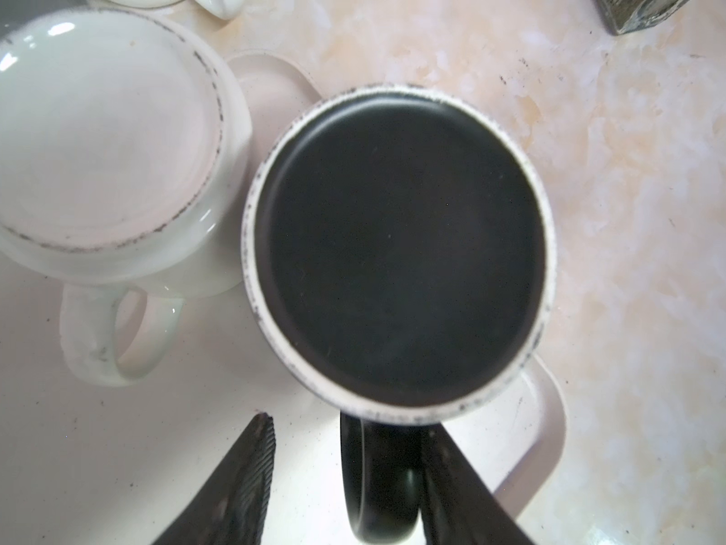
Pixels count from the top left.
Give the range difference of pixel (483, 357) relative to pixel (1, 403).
-2.2 inches
